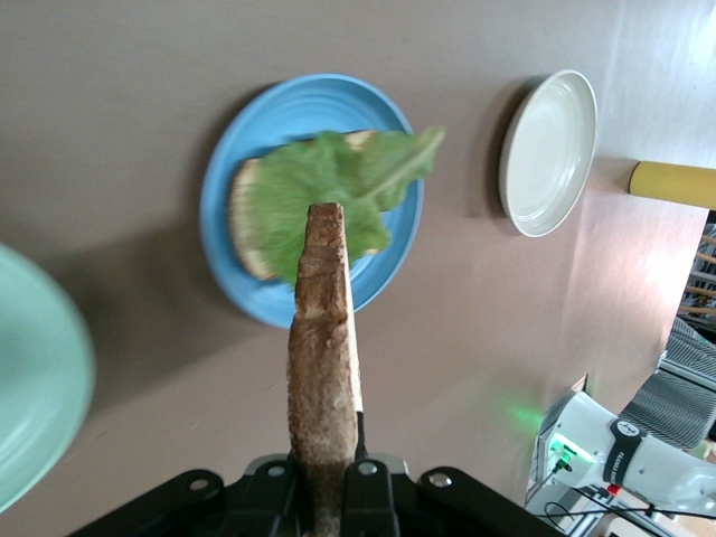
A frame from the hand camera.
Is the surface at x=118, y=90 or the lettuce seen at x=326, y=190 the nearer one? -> surface at x=118, y=90
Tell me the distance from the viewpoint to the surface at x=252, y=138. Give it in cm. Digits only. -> 30.4
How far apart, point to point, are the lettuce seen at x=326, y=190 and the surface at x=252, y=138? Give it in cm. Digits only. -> 6.6
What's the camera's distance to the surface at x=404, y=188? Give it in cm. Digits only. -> 37.2
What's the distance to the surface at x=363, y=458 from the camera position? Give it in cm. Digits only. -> 12.6
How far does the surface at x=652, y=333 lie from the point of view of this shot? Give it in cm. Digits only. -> 124.9
